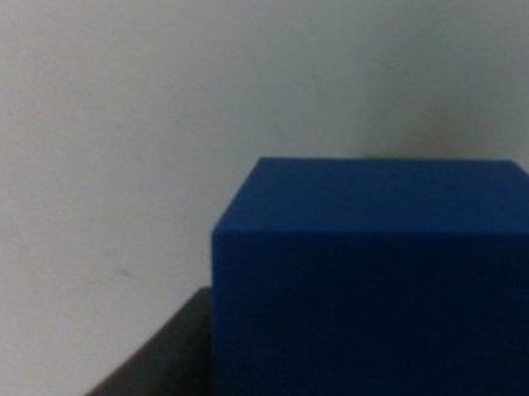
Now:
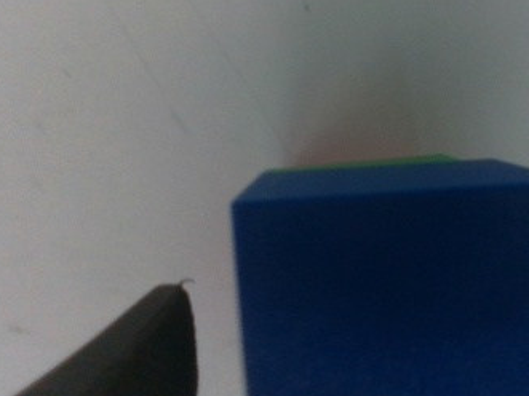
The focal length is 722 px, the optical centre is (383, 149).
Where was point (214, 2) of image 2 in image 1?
[325, 35]
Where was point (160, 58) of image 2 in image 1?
[278, 69]
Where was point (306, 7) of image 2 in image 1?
[392, 49]
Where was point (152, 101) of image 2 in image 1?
[266, 100]
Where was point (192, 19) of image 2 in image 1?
[306, 45]
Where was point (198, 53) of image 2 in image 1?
[307, 70]
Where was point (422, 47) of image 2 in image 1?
[475, 92]
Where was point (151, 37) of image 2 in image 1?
[273, 53]
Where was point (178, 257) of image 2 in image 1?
hidden
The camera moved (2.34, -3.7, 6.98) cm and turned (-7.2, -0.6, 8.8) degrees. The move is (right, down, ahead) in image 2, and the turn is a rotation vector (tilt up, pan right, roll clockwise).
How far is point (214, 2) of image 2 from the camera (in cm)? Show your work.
In image 1: (325, 35)
Lens distortion: small
Without the rotation = (325, 35) rotated by (7.2, 0.6, -8.8) degrees = (307, -50)
Disparity in x = 307 - 214 = 93 px
Pixels from centre = 307 - 383 = -76 px
Depth = (focal length * move right - pixels from centre * move ahead) / disparity = (722 * 2.34 - (-76) * 6.98) / 93 = (1689.48 - (-530.48)) / 93 = 2219.96 / 93 = 23.9 cm
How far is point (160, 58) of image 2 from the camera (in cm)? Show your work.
In image 1: (278, 69)
Lens distortion: small
Without the rotation = (278, 69) rotated by (7.2, 0.6, -8.8) degrees = (265, -7)
Disparity in x = 265 - 160 = 105 px
Pixels from centre = 265 - 383 = -118 px
Depth = (focal length * move right - pixels from centre * move ahead) / disparity = (722 * 2.34 - (-118) * 6.98) / 105 = (1689.48 - (-823.64)) / 105 = 2513.12 / 105 = 23.9 cm
